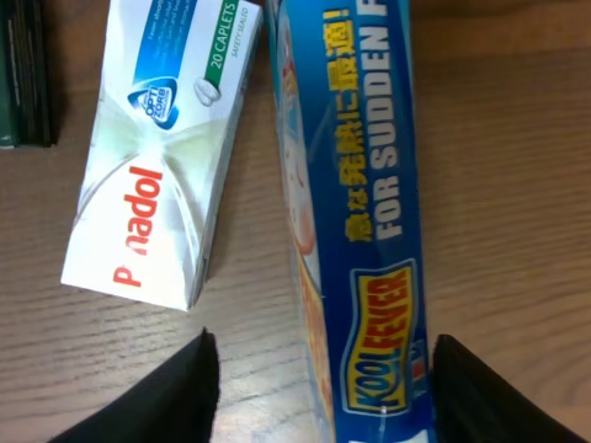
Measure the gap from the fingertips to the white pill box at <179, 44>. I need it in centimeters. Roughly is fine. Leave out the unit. 12
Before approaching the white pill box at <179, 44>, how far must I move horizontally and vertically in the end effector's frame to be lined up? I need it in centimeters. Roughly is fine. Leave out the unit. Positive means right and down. (-5, -7)
